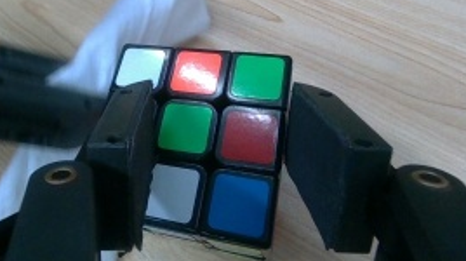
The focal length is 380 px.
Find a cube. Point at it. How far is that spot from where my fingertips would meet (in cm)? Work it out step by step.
Where the fingertips would meet: pixel (213, 126), depth ≈ 11.2 cm
Cube: pixel (202, 127), depth ≈ 9.6 cm
Forward = object depth - fingertip depth = 9.6 - 11.2 = -1.6 cm
Right of the fingertips ≈ -0.4 cm
Down from the fingertips ≈ -0.1 cm
Straight-line distance = √(forward² + right² + down²) = √((-1.6)² + (-0.4)² + (-0.1)²) = 1.7 cm
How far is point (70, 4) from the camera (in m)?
0.220
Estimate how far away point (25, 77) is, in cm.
11.6
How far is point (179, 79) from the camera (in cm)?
10.3
